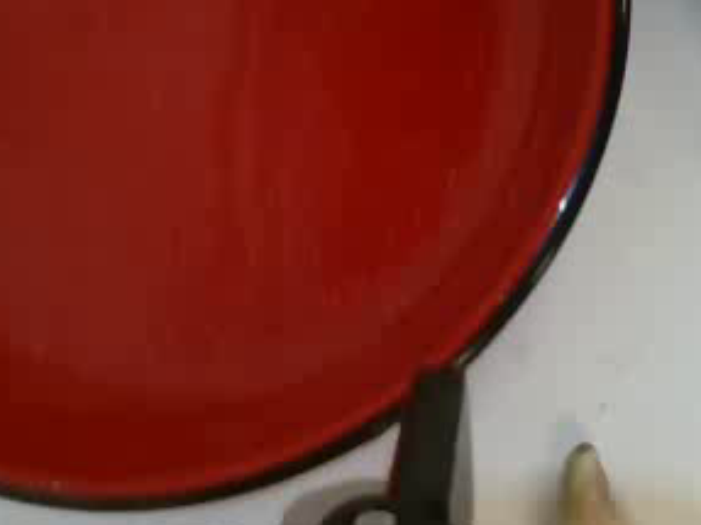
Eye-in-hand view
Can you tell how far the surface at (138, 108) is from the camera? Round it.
41 cm.
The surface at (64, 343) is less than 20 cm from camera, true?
No.
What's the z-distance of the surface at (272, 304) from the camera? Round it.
39 cm.
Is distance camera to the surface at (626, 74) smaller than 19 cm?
No.
